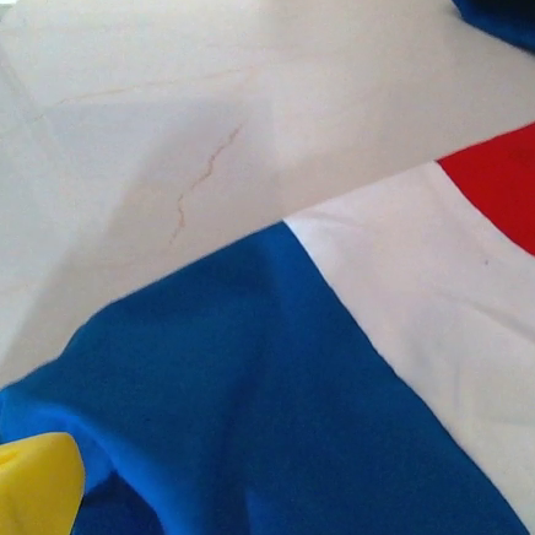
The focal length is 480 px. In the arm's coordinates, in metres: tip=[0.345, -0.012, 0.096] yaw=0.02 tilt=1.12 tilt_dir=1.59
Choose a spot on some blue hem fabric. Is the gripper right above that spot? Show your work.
Blue hem fabric: pixel (249, 437)
Where the gripper would land: (325, 531)
Offset right in the image ≈ -0.026 m
Offset up in the image ≈ 0.030 m
Image right, in the arm's axes = (cos(yaw), sin(yaw)) = (cos(0.02), sin(0.02)) = (1.000, 0.020)
Image up, in the arm's axes = (-sin(yaw), cos(yaw)) = (-0.020, 1.000)
Move = offset right * image right + offset up * image up = -0.026 * (1.000, 0.020) + 0.030 * (-0.020, 1.000) = (-0.027, 0.029) m
Target = tip + move = (0.345, -0.012) + (-0.027, 0.029) = (0.318, 0.017) m
Length of the move = sqrt((-0.027)^2 + 0.029^2) = 0.040 m
Lined up (within 0.02 m)? 0.040 >= 0.02, so no
